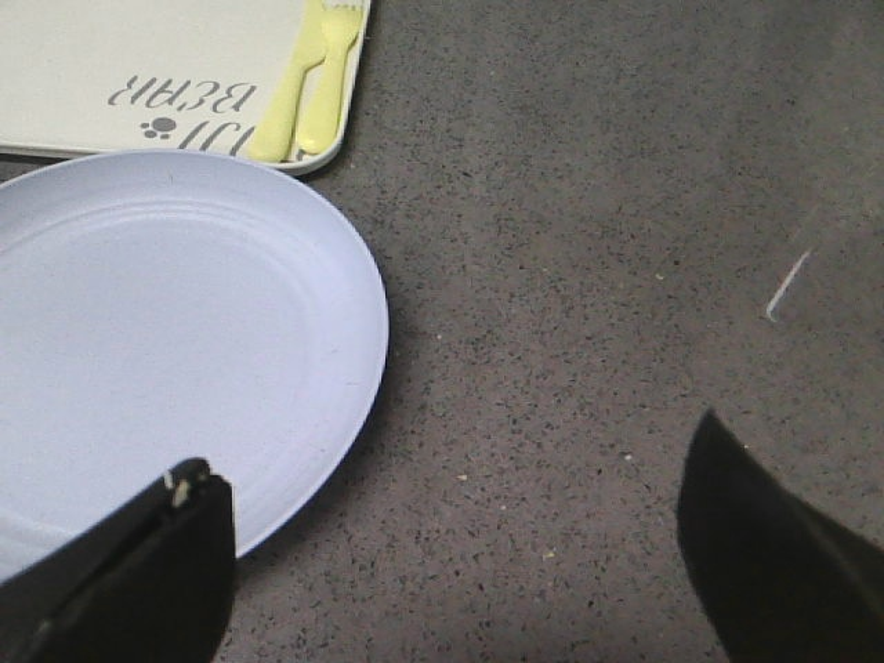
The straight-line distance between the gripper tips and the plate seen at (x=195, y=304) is 246 millimeters.
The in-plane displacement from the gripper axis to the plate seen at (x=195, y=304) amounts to 121 millimeters to the left and 40 millimeters down.
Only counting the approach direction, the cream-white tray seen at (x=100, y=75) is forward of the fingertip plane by 351 millimeters.
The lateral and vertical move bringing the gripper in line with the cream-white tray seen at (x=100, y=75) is 215 millimeters to the left and 61 millimeters up.
